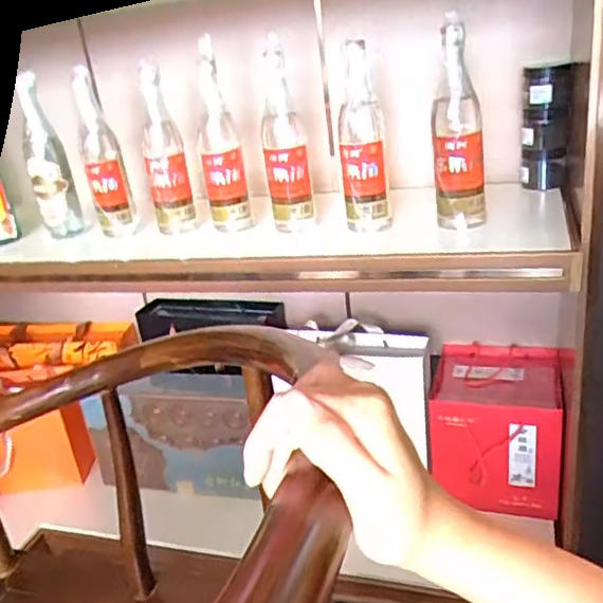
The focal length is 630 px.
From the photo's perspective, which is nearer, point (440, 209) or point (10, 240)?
point (440, 209)

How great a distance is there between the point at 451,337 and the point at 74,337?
0.82 metres

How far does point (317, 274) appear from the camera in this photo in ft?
2.87

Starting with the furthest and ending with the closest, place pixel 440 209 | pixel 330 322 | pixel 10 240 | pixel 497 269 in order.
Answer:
pixel 330 322 > pixel 10 240 > pixel 440 209 > pixel 497 269

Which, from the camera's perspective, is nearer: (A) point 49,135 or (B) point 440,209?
(B) point 440,209

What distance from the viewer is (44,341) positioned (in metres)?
1.42

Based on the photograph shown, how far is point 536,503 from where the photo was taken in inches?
42.81

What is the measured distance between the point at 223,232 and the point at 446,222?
1.153 ft

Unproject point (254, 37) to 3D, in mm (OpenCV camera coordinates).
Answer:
(-89, -500, 1186)

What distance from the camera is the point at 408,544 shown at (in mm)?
290

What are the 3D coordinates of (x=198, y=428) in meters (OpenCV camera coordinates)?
(-0.198, 0.244, 1.201)

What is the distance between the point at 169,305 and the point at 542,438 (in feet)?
2.56

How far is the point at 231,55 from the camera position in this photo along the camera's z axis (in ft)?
3.84

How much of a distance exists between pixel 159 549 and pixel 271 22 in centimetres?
96.3

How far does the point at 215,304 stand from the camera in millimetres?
1309

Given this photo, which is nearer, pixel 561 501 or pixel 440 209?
pixel 440 209

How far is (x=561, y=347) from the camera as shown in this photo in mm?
1181

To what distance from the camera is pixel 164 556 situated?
1.12 meters

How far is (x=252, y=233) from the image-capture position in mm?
997

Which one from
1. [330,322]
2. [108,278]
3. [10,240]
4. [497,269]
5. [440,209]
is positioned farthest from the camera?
[330,322]

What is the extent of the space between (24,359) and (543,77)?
116.1 cm

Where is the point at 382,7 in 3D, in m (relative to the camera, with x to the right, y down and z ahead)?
(0.169, -0.613, 1.310)

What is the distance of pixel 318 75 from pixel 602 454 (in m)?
0.78
